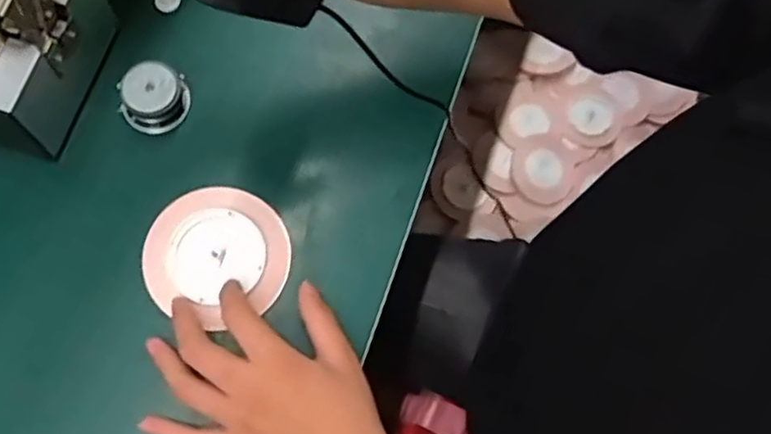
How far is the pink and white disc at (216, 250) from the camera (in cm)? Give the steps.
Edges: (141, 259), (292, 259)
Physical size ≈ 10.7 cm
Apparent size = 292 - 141 = 151 px
Focal length ≈ 650 px
Distance from the camera = focal length × physical size / apparent size = 650 × 10.7 / 151 = 46.1 cm
